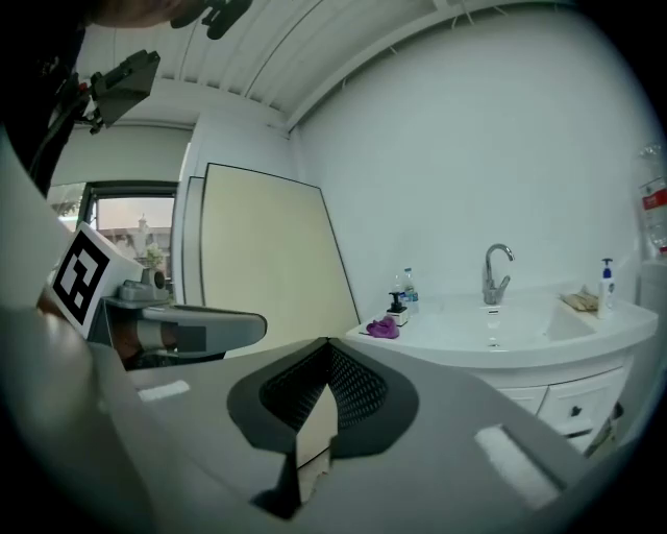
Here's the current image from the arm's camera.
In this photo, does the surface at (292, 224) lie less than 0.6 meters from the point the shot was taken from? No
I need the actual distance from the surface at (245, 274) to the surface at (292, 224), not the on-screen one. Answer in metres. About 0.469 meters
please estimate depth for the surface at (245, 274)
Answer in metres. About 0.762 meters
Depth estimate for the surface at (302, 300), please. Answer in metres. About 0.897 meters
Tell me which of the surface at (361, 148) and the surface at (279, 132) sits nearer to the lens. The surface at (361, 148)
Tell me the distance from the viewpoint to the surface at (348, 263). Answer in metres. About 1.146 meters
